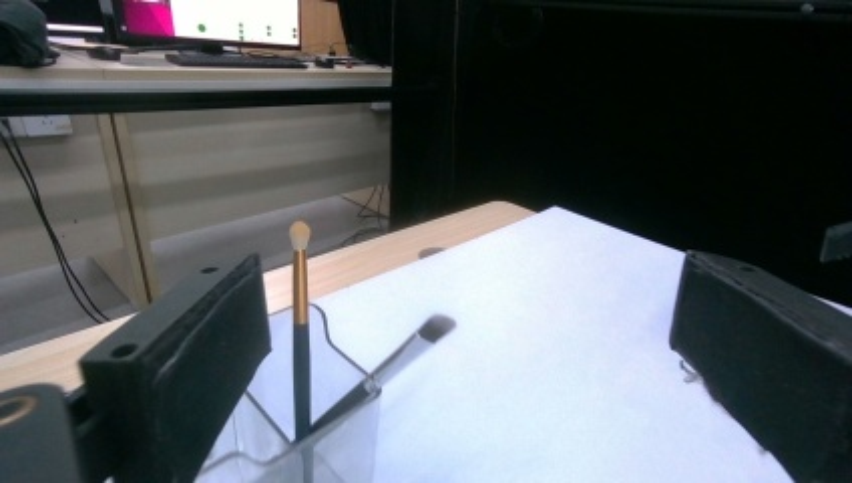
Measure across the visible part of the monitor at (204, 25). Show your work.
Physical span ≈ 61.7 cm
Opposite edges: (111, 25), (298, 25)
Span in the image = 298 - 111 = 187 px
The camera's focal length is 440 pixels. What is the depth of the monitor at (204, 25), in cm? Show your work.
Distance from the camera = focal length × physical span / span in the image = 440 × 61.7 / 187 = 145.2 cm
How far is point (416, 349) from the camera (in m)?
0.347
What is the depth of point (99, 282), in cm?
141.2
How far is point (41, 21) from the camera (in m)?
0.969
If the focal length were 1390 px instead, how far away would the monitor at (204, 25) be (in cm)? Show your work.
Distance from the camera = focal length × physical span / span in the image = 1390 × 61.7 / 187 = 458.6 cm
